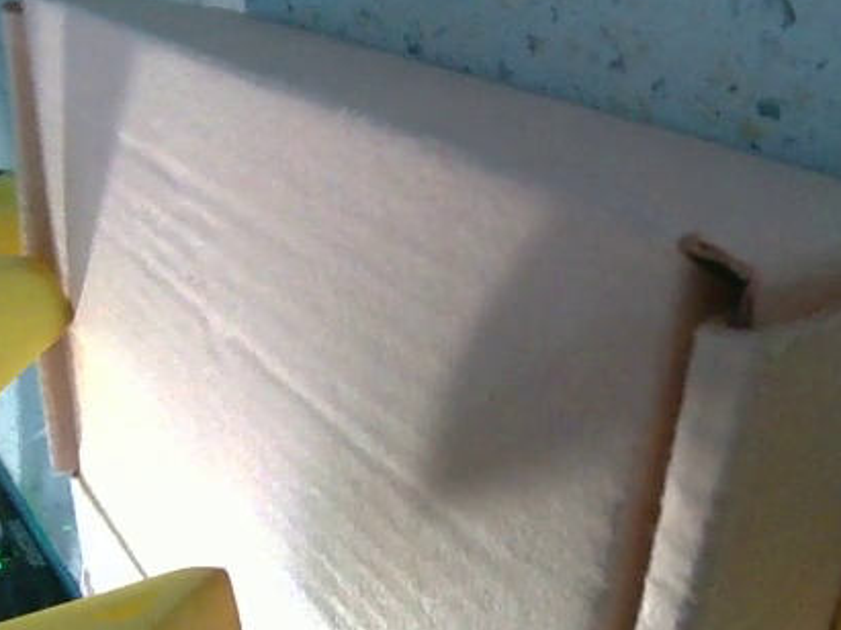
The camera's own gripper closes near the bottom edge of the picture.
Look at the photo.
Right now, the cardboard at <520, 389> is 1.3in from the gripper tips.
